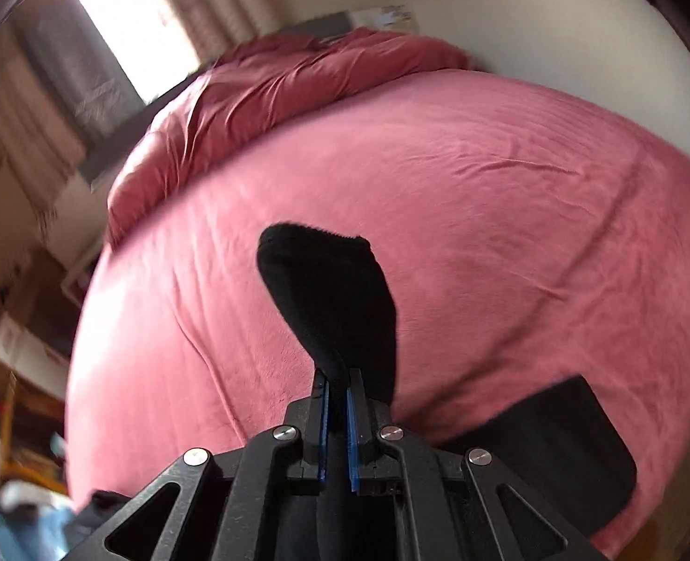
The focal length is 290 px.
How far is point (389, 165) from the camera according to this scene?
0.488 metres

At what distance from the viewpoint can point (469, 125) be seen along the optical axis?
516 mm

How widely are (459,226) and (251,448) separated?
0.350 meters

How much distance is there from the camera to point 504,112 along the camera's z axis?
0.523 metres

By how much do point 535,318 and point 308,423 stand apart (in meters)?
0.260

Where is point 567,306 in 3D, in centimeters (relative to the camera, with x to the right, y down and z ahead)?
(23.5, 2.2, 23.5)

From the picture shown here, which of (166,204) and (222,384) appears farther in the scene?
(166,204)

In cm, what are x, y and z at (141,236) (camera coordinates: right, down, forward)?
(-65.4, -15.4, 75.6)

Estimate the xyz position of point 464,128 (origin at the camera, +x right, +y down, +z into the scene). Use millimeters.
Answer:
(253, -324, 511)

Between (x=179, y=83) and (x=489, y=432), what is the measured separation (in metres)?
1.855

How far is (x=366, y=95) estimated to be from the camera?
843 millimetres

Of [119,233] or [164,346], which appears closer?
[164,346]

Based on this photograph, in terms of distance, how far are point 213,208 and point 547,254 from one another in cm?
67.3

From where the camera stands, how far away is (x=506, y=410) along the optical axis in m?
0.200

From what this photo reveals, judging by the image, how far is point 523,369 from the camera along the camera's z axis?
0.714ft

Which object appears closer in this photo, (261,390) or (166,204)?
(261,390)

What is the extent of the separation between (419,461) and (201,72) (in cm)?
181.3

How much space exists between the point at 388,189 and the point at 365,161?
12.0 centimetres

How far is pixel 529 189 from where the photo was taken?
1.148 feet

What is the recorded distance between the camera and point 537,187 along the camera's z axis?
348 mm

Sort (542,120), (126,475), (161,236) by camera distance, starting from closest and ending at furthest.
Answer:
1. (126,475)
2. (542,120)
3. (161,236)

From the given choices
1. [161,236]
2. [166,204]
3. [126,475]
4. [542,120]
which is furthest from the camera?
[166,204]

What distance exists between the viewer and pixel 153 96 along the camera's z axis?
1.127 m
